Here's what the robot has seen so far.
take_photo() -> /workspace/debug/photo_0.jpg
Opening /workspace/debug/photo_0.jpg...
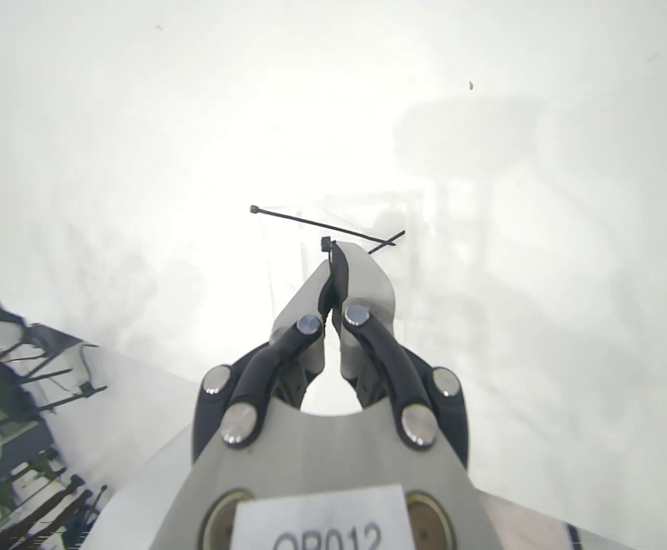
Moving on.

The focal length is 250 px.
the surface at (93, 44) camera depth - 216 millimeters.
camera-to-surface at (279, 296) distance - 217 millimeters.
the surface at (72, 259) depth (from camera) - 330 millimeters.
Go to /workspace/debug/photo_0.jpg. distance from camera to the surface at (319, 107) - 162 millimeters.
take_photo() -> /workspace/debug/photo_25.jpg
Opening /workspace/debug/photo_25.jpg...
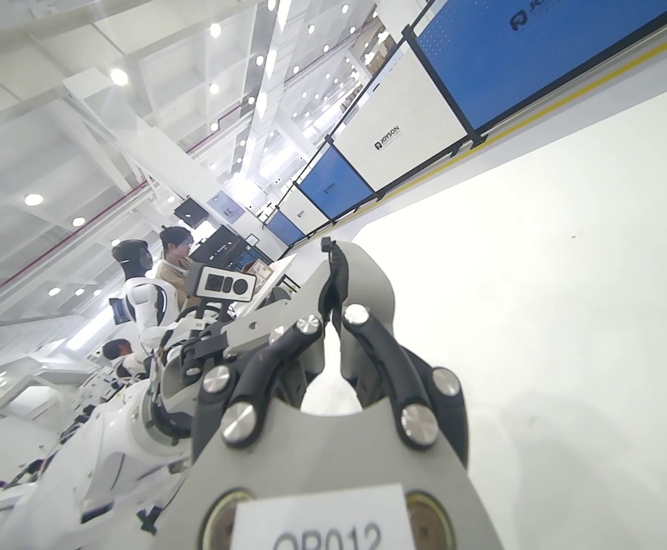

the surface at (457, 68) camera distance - 1868 millimeters.
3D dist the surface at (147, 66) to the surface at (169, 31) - 813 millimeters.
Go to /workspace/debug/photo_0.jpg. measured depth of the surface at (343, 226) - 178 millimeters.
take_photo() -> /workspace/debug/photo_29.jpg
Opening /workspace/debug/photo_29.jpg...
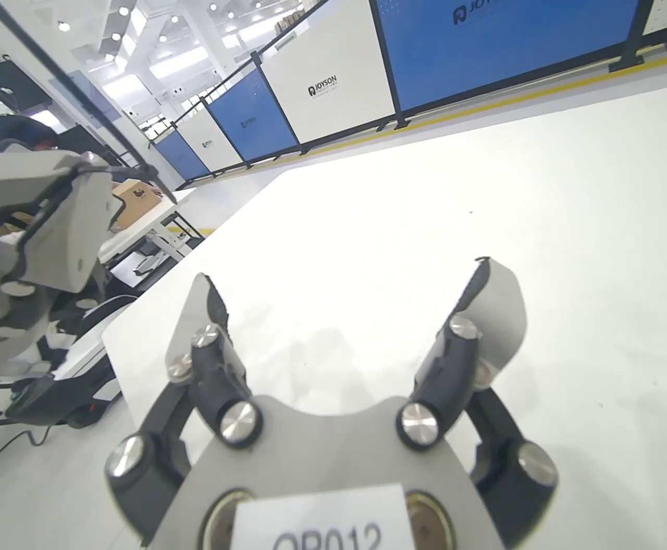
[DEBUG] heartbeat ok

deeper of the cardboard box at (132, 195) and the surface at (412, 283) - The cardboard box at (132, 195).
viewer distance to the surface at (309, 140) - 2919 millimeters.
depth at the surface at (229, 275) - 403 millimeters.
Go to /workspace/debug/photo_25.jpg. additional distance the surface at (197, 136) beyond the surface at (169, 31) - 1845 millimeters.
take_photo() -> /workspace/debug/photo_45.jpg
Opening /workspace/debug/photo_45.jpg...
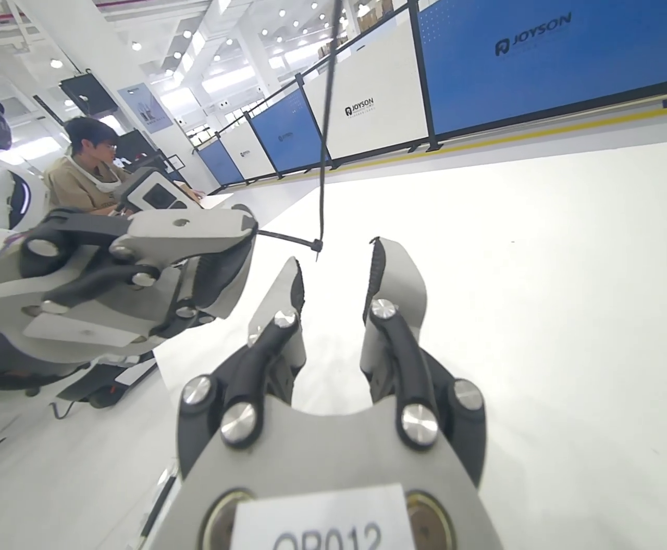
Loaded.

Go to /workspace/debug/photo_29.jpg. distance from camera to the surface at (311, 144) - 2951 millimeters.
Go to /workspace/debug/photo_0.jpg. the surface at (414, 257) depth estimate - 165 millimeters.
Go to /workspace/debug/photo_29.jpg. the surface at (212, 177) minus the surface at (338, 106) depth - 1560 millimeters.
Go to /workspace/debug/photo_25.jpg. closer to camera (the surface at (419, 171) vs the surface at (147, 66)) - The surface at (419, 171).
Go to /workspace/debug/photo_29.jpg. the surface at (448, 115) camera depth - 2019 millimeters.
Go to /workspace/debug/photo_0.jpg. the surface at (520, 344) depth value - 156 millimeters.
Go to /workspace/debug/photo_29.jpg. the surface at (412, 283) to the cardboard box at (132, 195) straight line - 1705 millimeters.
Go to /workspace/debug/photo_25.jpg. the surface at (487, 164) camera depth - 1821 millimeters.
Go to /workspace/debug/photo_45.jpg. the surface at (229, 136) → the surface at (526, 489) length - 4644 millimeters.
